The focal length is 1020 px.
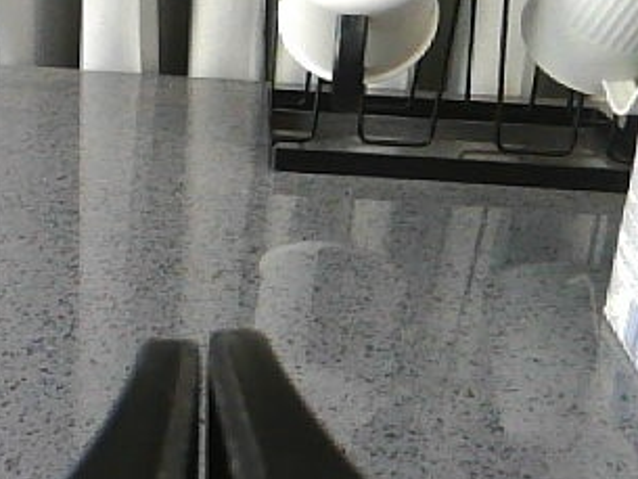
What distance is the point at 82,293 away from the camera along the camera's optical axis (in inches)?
16.83

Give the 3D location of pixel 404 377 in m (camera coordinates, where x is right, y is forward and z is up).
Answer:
(0.031, 0.389, -0.050)

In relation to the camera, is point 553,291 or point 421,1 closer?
point 553,291

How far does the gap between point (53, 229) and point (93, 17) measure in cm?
30.5

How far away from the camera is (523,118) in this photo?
0.691 m

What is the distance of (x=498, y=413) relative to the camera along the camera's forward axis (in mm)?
373

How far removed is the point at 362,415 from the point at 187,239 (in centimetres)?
15.5

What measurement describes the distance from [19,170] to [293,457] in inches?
19.42

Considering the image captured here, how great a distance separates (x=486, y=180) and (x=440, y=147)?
0.042m

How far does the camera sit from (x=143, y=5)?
0.736m

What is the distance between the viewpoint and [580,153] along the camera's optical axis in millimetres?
628

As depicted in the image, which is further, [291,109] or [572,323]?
[291,109]

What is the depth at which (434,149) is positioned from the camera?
610 mm

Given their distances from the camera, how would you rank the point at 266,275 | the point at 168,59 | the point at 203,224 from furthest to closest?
the point at 168,59, the point at 203,224, the point at 266,275

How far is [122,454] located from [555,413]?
0.309m

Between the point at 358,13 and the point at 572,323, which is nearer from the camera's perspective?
the point at 572,323

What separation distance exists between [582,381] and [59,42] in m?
0.520

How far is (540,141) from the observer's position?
654 mm

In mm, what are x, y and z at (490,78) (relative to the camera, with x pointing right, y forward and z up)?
(119, 723, 113)

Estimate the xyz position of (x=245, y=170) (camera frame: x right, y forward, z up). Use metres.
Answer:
(-0.041, 0.573, 0.039)

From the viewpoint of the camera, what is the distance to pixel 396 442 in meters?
0.352

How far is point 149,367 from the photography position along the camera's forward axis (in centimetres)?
10.6

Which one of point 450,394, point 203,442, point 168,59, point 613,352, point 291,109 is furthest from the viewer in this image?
point 168,59
